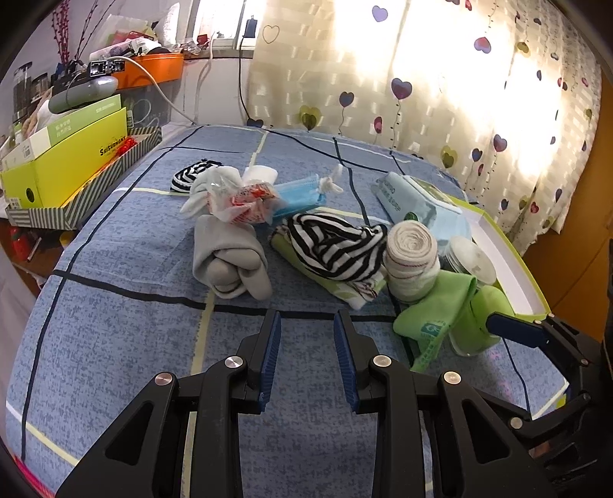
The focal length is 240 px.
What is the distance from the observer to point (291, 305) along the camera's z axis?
19.0 cm

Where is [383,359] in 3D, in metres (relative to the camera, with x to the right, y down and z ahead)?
(0.029, 0.038, 0.078)

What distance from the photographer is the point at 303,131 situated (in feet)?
1.777

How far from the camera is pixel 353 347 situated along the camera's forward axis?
0.088 m

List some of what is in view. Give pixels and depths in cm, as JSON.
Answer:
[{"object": "green cloth", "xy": [432, 318], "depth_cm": 15.7}, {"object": "rolled white towel", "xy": [412, 257], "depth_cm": 16.6}, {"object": "black-and-white striped cloth", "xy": [333, 244], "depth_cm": 17.8}, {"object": "blue mask", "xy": [298, 191], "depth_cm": 21.4}, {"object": "plastic bag", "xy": [237, 199], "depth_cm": 18.4}]

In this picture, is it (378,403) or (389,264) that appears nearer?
(378,403)

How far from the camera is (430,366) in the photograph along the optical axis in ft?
0.559

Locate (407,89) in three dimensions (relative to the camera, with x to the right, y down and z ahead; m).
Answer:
(0.288, -0.470, 0.491)

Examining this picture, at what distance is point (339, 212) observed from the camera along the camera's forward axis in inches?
12.13

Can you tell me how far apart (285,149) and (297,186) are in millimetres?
272

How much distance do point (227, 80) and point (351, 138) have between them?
0.388 meters

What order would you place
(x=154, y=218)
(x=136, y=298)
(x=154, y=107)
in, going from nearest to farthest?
(x=136, y=298), (x=154, y=218), (x=154, y=107)

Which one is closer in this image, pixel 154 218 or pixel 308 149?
pixel 154 218

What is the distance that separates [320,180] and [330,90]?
0.449 metres

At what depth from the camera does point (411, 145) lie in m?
0.594

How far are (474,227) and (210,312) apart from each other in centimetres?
50.4

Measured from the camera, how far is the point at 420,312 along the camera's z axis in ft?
0.573

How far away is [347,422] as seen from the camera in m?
0.129
